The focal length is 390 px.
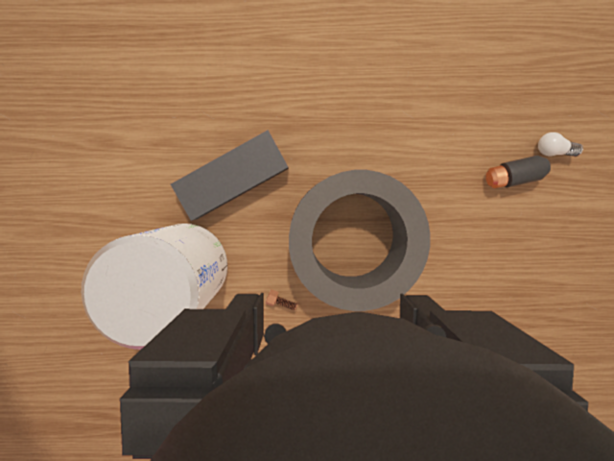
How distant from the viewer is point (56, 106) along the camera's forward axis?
0.337 metres

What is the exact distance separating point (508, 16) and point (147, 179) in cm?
34.9

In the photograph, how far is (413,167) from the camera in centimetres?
34.9

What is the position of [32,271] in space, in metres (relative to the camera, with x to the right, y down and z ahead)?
(-0.248, 0.037, 0.349)

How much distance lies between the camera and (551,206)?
0.355 meters

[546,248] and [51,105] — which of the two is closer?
[51,105]

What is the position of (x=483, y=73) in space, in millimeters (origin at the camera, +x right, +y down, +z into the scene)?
(156, -139, 343)

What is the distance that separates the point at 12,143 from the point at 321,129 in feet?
0.890

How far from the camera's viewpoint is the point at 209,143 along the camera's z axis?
0.343 metres

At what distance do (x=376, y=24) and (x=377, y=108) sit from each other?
0.071 m

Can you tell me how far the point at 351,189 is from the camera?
0.989 feet

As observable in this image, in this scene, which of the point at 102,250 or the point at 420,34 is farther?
the point at 420,34

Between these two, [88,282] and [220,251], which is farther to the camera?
[220,251]

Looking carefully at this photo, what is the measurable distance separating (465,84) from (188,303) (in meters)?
0.296

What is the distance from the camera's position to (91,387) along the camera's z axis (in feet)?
1.181

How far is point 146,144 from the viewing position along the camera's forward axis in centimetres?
34.2

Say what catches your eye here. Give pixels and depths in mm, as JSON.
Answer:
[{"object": "bolt", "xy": [282, 302], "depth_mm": 347}, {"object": "bulb", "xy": [558, 145], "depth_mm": 331}, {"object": "block", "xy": [229, 176], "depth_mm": 324}, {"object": "plug", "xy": [518, 172], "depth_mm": 329}, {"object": "can", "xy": [151, 281], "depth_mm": 242}]

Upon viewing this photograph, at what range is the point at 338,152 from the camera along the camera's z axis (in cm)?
34.6
